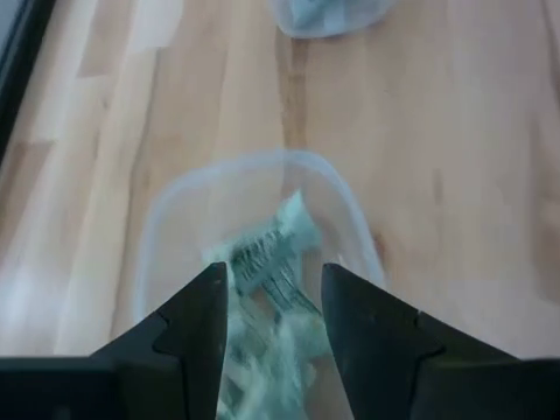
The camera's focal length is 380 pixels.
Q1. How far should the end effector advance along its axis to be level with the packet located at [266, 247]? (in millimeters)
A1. 63

